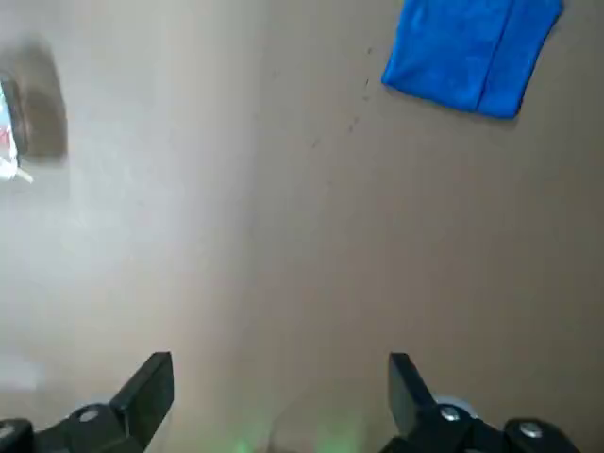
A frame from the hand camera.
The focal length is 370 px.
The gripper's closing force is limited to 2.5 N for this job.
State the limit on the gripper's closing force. 2.5 N
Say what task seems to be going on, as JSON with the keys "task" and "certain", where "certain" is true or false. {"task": "possibly handling or folding a cloth", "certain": false}
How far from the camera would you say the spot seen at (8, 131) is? It's 460 mm away.
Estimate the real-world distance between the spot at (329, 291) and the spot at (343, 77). Just about 296 mm.
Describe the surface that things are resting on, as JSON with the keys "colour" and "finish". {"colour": "beige-grey", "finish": "smooth, slightly shiny"}
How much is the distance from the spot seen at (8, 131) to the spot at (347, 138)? 432 mm or so.
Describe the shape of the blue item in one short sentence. The part in view is roughly a flat four-sided shape with a line running along it near one side.
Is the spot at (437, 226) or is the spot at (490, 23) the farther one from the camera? The spot at (437, 226).
